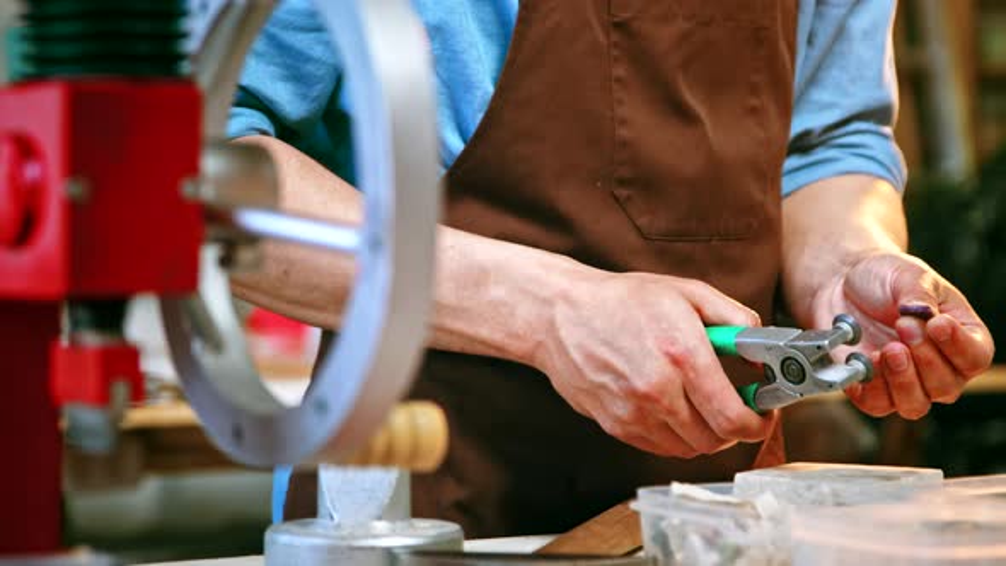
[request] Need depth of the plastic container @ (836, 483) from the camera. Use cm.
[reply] 133.7 cm
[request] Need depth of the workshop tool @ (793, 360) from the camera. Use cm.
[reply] 138.6 cm
